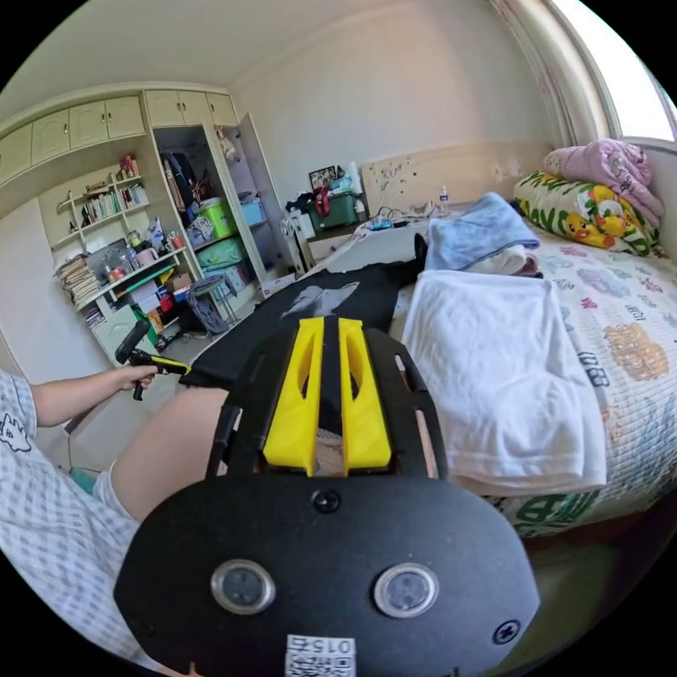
What is the direct line distance between the point at [156, 155] and the folded blue cloth at [479, 236]? Give it in metres.
approx. 4.2 meters

depth of the folded blue cloth at [479, 236]
Give it in metres.
approx. 0.7 meters

The point at [300, 188]: how much farther than the point at [419, 322]? Give it in metres.
approx. 2.9 meters

